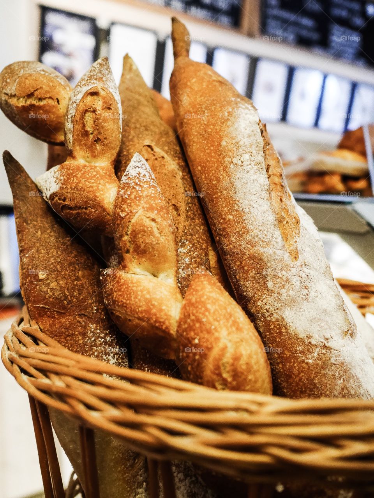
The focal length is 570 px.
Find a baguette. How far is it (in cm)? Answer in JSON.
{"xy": [161, 303], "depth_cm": 48.4}
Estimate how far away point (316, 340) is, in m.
0.52
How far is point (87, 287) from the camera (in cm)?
56.8
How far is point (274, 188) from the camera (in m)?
0.59
